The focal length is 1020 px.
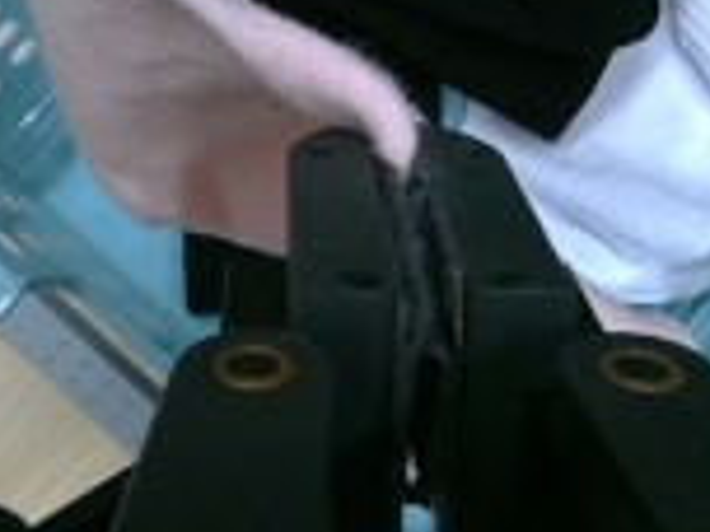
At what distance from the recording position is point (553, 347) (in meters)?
0.083

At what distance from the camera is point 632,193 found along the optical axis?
0.903ft

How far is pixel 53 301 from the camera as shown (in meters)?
0.208

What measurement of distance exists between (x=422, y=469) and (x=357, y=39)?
20.4 centimetres

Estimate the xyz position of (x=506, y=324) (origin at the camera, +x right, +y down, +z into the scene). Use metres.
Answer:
(0.012, 0.004, 0.082)

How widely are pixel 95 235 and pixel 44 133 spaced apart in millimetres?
34

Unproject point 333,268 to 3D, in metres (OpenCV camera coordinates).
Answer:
(-0.002, 0.000, 0.085)

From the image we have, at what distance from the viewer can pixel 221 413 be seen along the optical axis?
6.9 cm

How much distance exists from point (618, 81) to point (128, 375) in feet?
0.536

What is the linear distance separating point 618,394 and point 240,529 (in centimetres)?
2.9

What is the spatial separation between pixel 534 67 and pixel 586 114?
2.9 centimetres

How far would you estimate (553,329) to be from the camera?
8.3cm

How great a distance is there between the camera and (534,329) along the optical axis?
83 millimetres

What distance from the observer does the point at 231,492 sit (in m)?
0.062

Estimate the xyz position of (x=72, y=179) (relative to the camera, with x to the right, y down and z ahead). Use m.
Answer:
(-0.081, -0.025, 0.284)

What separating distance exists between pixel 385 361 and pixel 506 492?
0.015 metres

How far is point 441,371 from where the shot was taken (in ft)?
0.284

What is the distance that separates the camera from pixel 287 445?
2.60 inches
